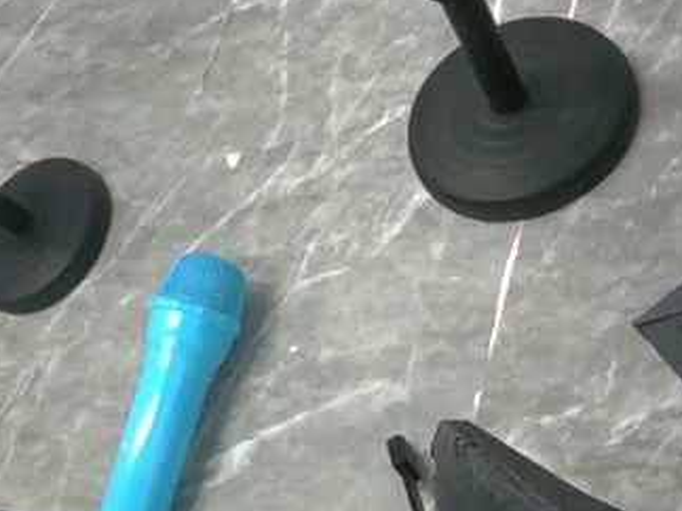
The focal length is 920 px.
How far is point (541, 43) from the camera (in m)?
0.445
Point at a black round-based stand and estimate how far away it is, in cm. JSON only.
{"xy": [503, 163], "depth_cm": 43.0}
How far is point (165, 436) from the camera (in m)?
0.454
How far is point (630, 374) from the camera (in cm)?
38.0
